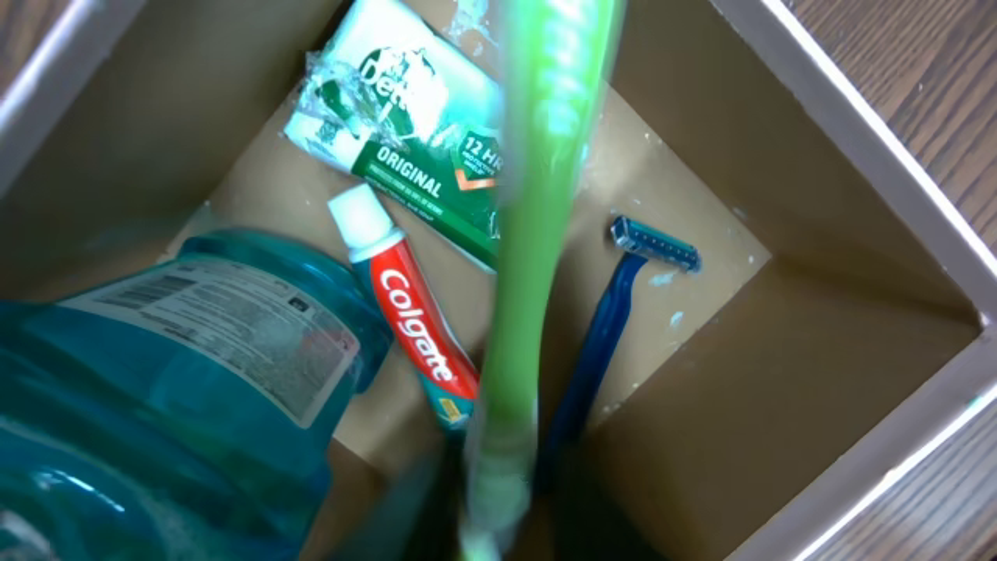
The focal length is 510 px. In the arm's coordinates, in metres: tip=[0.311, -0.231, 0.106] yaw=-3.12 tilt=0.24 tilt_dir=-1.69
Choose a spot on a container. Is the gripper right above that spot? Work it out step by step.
Container: at (804, 357)
Spot straight below the gripper: (488, 307)
Offset right in the image ~ 0.099 m
Offset up in the image ~ -0.002 m
Image right, in the arm's axes = (cos(yaw), sin(yaw)) = (cos(-3.12), sin(-3.12)) = (-1.000, -0.022)
Image up, in the arm's axes = (-sin(yaw), cos(yaw)) = (0.022, -1.000)
Move = offset right * image right + offset up * image up = 0.099 * (-1.000, -0.022) + (-0.002) * (0.022, -1.000) = (-0.099, 0.000) m
Goal = tip + move = (0.311, -0.231) + (-0.099, 0.000) = (0.212, -0.231) m
Distance to move = sqrt((-0.099)**2 + 0.000**2) = 0.099 m
Lined up (within 0.02 m)? 0.099 >= 0.02, so no
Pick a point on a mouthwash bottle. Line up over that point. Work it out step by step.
Mouthwash bottle: at (181, 374)
Spot straight below the gripper: (488, 307)
Offset right in the image ~ -0.061 m
Offset up in the image ~ 0.014 m (measured in the arm's xy plane; from this camera angle, the point appears below the landing spot)
Image right, in the arm's axes = (cos(yaw), sin(yaw)) = (cos(-3.12), sin(-3.12)) = (-1.000, -0.022)
Image up, in the arm's axes = (-sin(yaw), cos(yaw)) = (0.022, -1.000)
Move = offset right * image right + offset up * image up = -0.061 * (-1.000, -0.022) + 0.014 * (0.022, -1.000) = (0.061, -0.013) m
Goal = tip + move = (0.311, -0.231) + (0.061, -0.013) = (0.372, -0.244) m
Distance to move = sqrt(0.061**2 + (-0.013)**2) = 0.062 m
Lined up before the move (within 0.02 m)? 0.062 >= 0.02, so no
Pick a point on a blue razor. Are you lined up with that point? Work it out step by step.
Blue razor: at (645, 243)
Spot straight below the gripper: (488, 307)
Offset right in the image ~ 0.060 m
Offset up in the image ~ 0.027 m
Image right, in the arm's axes = (cos(yaw), sin(yaw)) = (cos(-3.12), sin(-3.12)) = (-1.000, -0.022)
Image up, in the arm's axes = (-sin(yaw), cos(yaw)) = (0.022, -1.000)
Move = offset right * image right + offset up * image up = 0.060 * (-1.000, -0.022) + 0.027 * (0.022, -1.000) = (-0.059, -0.028) m
Goal = tip + move = (0.311, -0.231) + (-0.059, -0.028) = (0.252, -0.259) m
Distance to move = sqrt((-0.059)**2 + (-0.028)**2) = 0.065 m
Lined up (within 0.02 m)? 0.065 >= 0.02, so no
